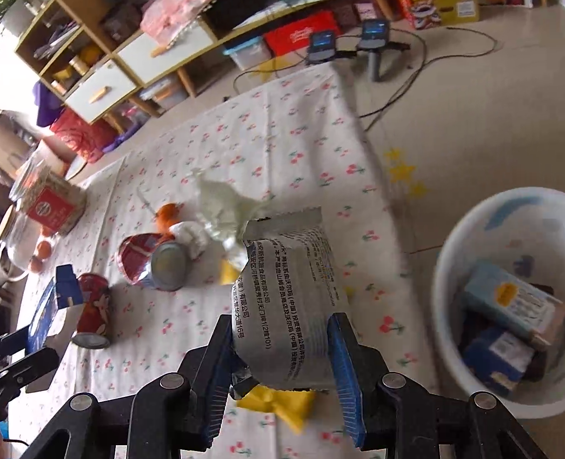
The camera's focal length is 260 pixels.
What's the camera depth reading for pixel (492,37) (inches)? Just the number. 26.0
Point to a white bin, then give the depth in inches. (470,225), 8.2 inches
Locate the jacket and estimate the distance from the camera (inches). Not visible.
